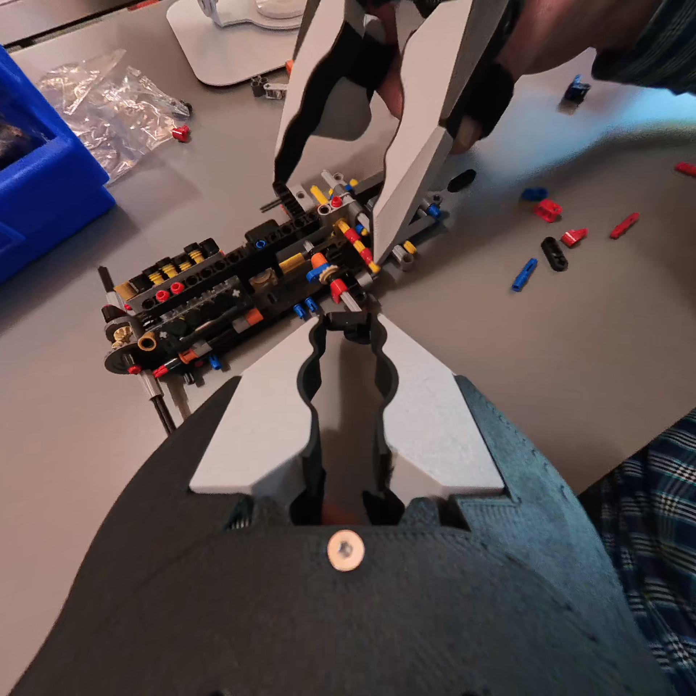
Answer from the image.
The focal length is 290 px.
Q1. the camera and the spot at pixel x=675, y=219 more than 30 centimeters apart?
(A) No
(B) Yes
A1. (A) No

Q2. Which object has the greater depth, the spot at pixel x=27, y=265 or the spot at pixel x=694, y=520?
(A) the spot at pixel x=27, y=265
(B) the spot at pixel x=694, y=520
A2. (A) the spot at pixel x=27, y=265

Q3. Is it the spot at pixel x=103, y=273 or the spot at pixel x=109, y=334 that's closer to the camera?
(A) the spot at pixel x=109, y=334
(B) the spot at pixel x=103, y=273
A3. (A) the spot at pixel x=109, y=334

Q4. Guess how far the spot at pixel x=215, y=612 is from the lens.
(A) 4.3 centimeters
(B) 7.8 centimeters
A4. (A) 4.3 centimeters

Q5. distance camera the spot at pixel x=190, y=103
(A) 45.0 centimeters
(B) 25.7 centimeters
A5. (B) 25.7 centimeters

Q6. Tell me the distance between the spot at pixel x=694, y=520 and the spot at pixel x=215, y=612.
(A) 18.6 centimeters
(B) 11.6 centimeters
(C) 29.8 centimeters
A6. (A) 18.6 centimeters

